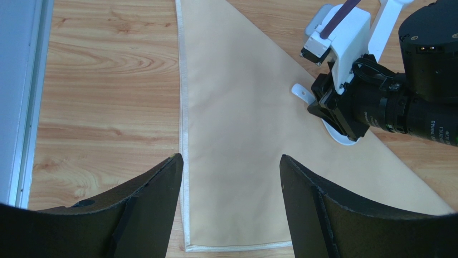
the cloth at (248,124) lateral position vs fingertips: Right by 2.6 cm.
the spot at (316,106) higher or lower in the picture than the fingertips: Higher.
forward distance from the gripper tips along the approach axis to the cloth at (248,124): 16.8 cm.
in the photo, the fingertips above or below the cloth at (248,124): Below.
